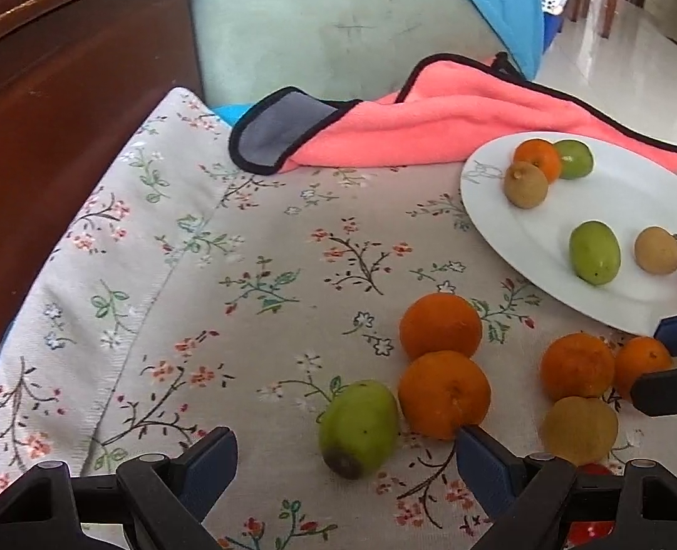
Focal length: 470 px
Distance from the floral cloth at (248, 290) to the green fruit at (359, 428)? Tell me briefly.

Roughly 10.5 cm in a straight line.

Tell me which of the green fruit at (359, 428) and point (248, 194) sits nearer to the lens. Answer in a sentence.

The green fruit at (359, 428) is closest.

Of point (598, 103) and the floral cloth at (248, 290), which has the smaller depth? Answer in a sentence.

The floral cloth at (248, 290) sits closer.

